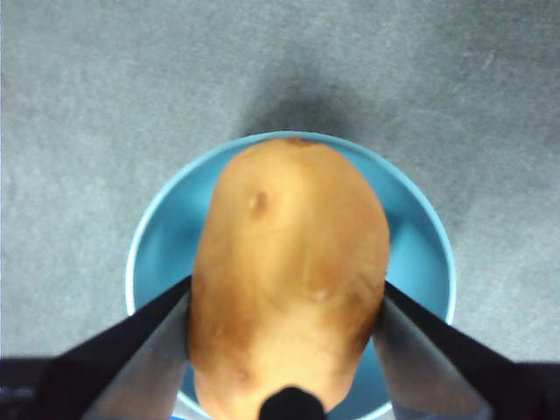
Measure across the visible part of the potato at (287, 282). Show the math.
Real size ≈ 5.1 cm
Edge pixels: (193, 270), (381, 295)
Size in the image = sqrt((381 - 193)^2 + (295 - 270)^2) = 190 px
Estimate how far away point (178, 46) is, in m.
0.176
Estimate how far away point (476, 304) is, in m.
0.205
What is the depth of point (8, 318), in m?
0.206
